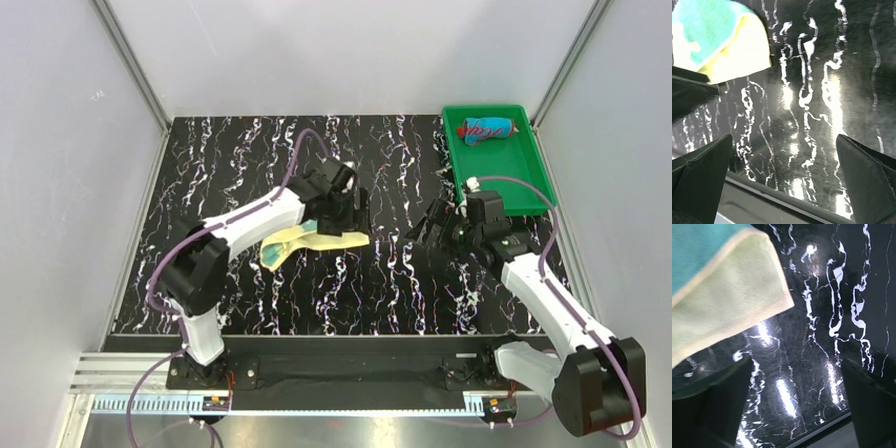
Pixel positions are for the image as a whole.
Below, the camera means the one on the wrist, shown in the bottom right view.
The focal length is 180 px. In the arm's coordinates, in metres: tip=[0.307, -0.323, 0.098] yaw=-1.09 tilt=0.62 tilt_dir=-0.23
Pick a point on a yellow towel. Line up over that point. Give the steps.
Yellow towel: pixel (719, 307)
Going straight down, the gripper lands at: (768, 328)
Error right in the picture ≈ -0.050 m
Error up in the picture ≈ 0.031 m
Picture right, in the arm's axes = (cos(yaw), sin(yaw)) = (cos(-1.09), sin(-1.09)) = (0.462, -0.887)
Picture up, in the arm's axes = (-sin(yaw), cos(yaw)) = (0.887, 0.462)
Move = error right × picture right + error up × picture up = -0.050 × (0.462, -0.887) + 0.031 × (0.887, 0.462) = (0.004, 0.059) m
Goal = tip + move = (0.307, -0.323) + (0.004, 0.059) = (0.311, -0.264) m
Distance to move = √(0.004² + 0.059²) = 0.059 m
Already lined up (within 0.02 m)? 0.059 ≥ 0.02, so no
